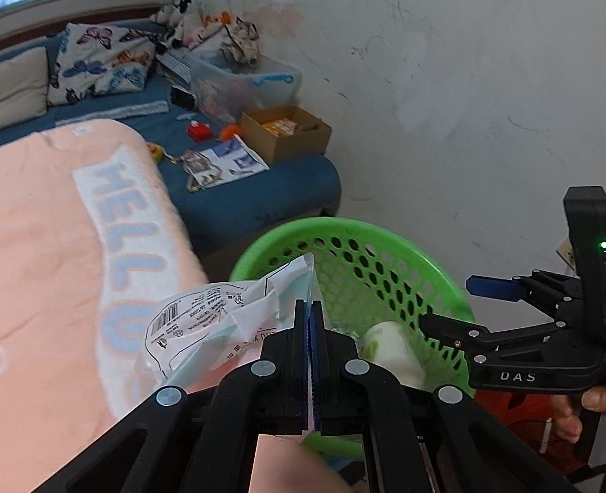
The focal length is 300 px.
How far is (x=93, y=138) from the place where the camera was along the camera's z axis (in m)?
0.362

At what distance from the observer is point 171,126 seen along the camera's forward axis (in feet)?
3.276

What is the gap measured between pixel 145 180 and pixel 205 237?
425 mm

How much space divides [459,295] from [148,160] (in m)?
0.441

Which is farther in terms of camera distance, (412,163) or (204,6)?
(204,6)

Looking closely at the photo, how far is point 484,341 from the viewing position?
147 mm

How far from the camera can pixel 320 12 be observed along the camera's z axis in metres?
0.835

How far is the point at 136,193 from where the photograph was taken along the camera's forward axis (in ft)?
1.016

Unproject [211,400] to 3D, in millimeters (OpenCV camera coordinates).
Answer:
(-25, 42, 71)

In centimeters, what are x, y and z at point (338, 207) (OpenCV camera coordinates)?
(13.7, -14.9, 115.6)

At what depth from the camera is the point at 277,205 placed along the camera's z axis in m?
0.877

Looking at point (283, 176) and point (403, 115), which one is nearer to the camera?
point (403, 115)

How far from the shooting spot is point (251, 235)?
842 millimetres

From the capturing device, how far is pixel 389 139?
876 mm

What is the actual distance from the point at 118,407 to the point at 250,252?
183 mm

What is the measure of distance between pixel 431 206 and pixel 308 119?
559 millimetres

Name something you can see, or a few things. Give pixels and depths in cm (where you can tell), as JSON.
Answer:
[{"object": "paper cup", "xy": [394, 353]}, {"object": "pink blanket", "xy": [36, 244]}, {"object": "crumpled clear plastic bag", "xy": [226, 322]}, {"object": "basket", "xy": [402, 253], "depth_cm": 36.4}]

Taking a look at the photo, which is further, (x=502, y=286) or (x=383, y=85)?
(x=383, y=85)
